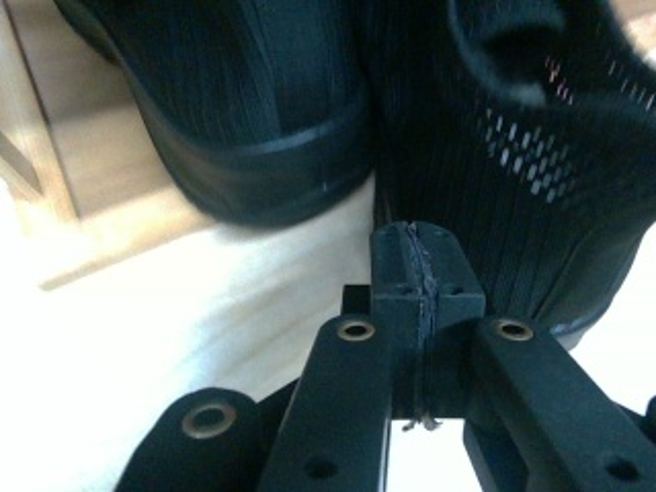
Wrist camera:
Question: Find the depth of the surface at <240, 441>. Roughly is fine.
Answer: 0.06 meters

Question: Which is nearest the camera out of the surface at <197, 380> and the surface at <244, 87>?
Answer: The surface at <244, 87>

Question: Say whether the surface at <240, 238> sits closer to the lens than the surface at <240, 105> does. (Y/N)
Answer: N

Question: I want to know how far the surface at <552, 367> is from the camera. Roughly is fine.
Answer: 0.06 meters

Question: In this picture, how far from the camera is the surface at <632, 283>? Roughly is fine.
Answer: 0.19 meters

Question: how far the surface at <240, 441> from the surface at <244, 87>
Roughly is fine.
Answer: 0.11 meters

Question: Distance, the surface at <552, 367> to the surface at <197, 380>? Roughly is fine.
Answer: 0.13 meters

